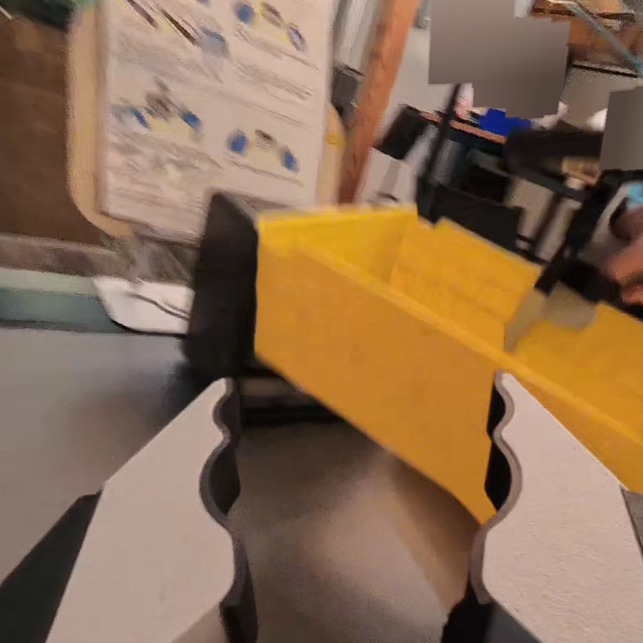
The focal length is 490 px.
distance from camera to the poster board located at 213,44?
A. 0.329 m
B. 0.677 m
B.
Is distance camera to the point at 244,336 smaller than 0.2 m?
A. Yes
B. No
B.
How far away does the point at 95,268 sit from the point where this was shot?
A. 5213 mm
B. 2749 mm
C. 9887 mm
B.
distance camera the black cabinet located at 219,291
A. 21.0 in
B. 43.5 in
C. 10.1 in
A.
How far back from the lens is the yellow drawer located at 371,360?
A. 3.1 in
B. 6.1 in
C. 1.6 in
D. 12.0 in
D.
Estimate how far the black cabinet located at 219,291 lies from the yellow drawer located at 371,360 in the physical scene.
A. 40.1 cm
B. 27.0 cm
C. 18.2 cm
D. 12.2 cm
B.
